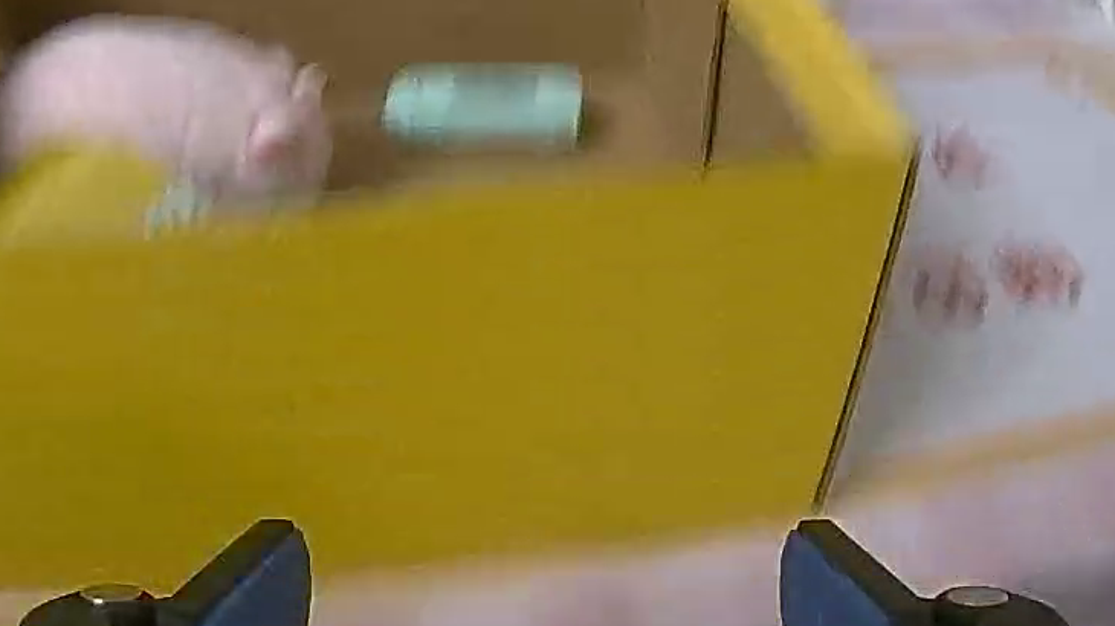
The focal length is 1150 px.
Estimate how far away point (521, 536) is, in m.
0.263
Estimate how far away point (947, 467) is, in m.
0.293
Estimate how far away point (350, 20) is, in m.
0.393
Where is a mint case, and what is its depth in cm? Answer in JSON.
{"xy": [481, 106], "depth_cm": 38.3}
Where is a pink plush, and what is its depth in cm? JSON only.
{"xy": [161, 121], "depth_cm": 30.3}
